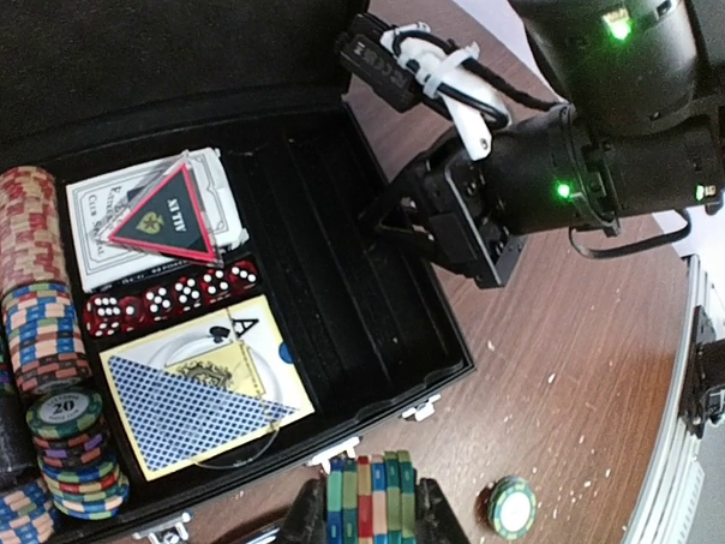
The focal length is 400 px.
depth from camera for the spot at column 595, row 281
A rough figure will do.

About 14 inches from the camera.

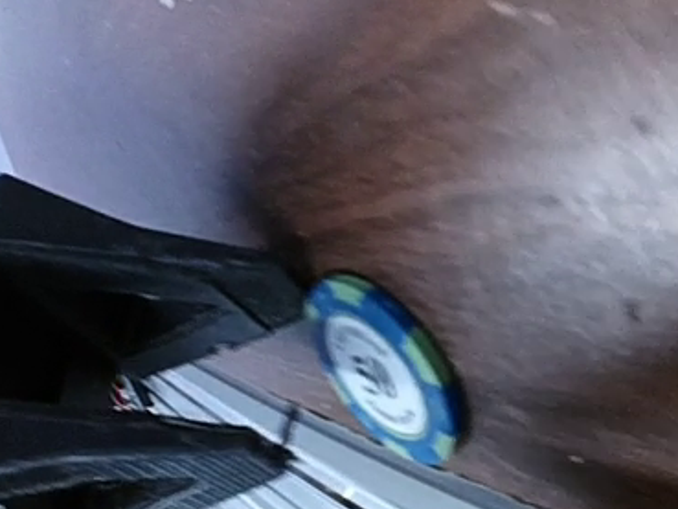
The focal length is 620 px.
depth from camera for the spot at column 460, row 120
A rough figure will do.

About 3 inches from the camera.

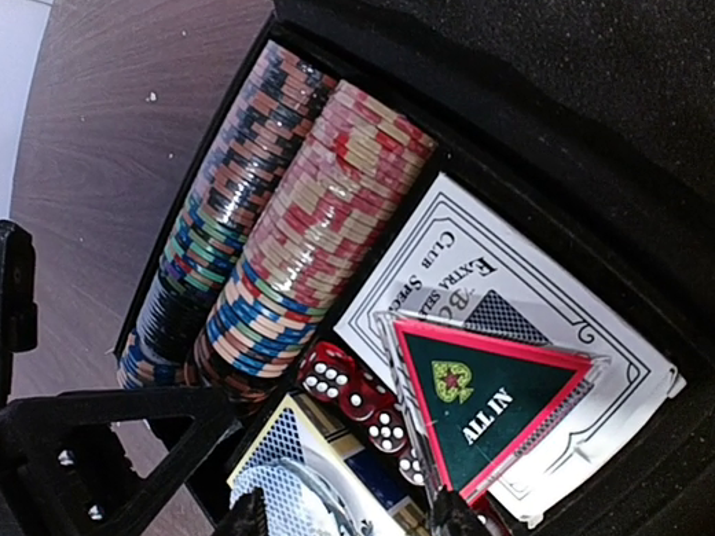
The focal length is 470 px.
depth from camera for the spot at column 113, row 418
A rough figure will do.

About 6 inches from the camera.

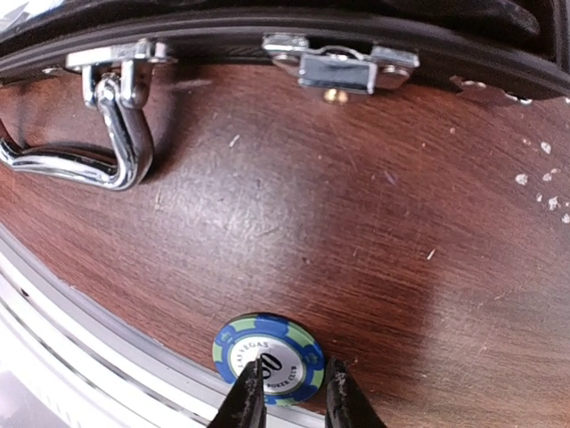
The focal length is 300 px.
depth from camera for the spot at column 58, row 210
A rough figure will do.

About 4 inches from the camera.

